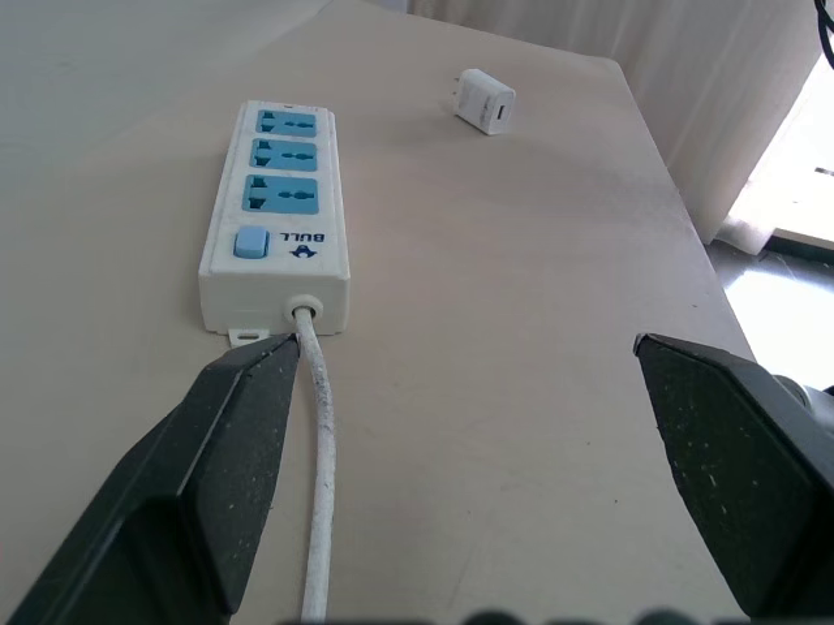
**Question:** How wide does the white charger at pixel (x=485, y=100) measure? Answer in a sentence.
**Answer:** A gripper closing on the white charger at pixel (x=485, y=100) needs an opening of about 4.7 cm.

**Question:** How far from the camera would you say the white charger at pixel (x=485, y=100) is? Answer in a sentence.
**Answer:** The white charger at pixel (x=485, y=100) is at a depth of 38.5 cm.

